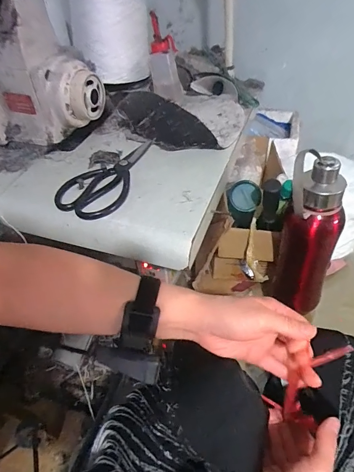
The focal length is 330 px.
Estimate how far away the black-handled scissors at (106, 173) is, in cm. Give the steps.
Edge pixels: (55, 194), (149, 147)
Real size across the view ≈ 15.7 cm
Size in pixels = √((149 - 55)² + (194 - 147)²) = 105 px
Distance = focal length · real size / size in pixels = 330 · 15.7 / 105 = 49.3 cm
